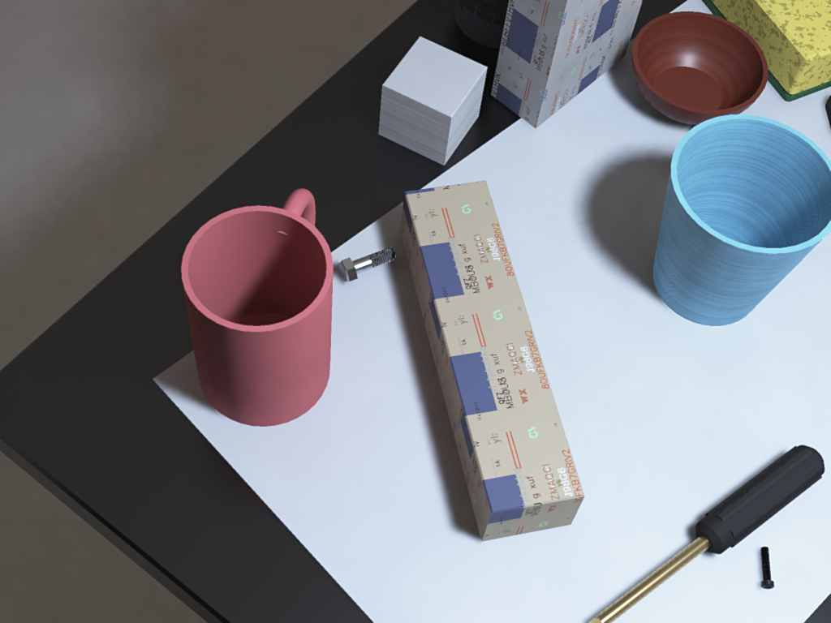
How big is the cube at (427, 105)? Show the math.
Actual size ≈ 6.2 cm
Edge pixels: (407, 148), (453, 52)
Size in pixels = √((453 - 407)² + (148 - 52)²) = 106 px
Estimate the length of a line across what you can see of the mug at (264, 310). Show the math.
Actual size ≈ 6.7 cm
Edge pixels: (189, 323), (331, 299)
Size in pixels = √((331 - 189)² + (323 - 299)²) = 144 px
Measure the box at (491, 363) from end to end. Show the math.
Actual size ≈ 19.3 cm
Edge pixels: (445, 186), (536, 531)
Size in pixels = √((536 - 445)² + (531 - 186)²) = 357 px
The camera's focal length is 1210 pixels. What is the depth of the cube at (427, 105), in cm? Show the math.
Depth = focal length × actual size / size in pixels = 1210 × 6.2 / 106 = 70.8 cm
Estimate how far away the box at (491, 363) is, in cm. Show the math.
Depth = focal length × actual size / size in pixels = 1210 × 19.3 / 357 = 65.4 cm
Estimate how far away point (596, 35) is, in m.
0.710
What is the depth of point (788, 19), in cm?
74.3
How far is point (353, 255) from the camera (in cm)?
67.8
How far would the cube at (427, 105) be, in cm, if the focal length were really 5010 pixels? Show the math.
Depth = focal length × actual size / size in pixels = 5010 × 6.2 / 106 = 293.0 cm
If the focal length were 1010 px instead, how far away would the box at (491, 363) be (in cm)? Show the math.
Depth = focal length × actual size / size in pixels = 1010 × 19.3 / 357 = 54.6 cm
